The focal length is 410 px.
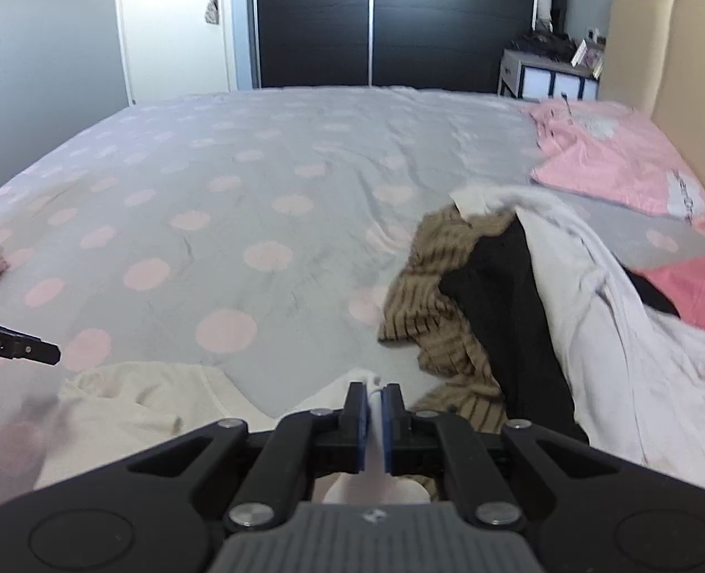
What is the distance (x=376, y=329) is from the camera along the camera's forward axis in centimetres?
47.0

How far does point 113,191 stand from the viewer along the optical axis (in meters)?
0.80

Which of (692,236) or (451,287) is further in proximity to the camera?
(692,236)

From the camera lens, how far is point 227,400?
1.292ft

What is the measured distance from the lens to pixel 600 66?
1.31 metres

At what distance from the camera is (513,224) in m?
0.46

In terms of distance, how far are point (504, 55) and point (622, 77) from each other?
0.91 meters

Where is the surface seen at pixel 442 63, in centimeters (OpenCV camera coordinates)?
(50.3, -128.9, 214.7)

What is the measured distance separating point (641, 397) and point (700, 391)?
4.24 inches

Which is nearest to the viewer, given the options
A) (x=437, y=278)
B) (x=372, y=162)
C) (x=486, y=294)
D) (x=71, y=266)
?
(x=486, y=294)

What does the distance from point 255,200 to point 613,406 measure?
0.64 metres

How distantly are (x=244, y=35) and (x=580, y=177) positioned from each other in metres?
2.25

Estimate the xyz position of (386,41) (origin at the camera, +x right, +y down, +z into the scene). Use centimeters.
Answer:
(17.9, -141.8, 213.4)

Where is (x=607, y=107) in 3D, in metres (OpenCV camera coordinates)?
(0.768, -0.554, 1.030)

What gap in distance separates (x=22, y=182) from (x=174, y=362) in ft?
3.43

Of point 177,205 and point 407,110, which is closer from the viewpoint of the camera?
point 177,205

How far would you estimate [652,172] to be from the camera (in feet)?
2.38

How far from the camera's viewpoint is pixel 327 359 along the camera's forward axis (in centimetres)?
43.7

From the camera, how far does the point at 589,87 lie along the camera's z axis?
1389 mm

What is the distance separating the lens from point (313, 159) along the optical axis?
0.88m

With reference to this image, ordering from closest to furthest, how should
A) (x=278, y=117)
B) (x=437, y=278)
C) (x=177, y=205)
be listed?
(x=437, y=278), (x=177, y=205), (x=278, y=117)

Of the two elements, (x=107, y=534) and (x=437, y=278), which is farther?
(x=437, y=278)

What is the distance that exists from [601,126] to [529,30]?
1.48m
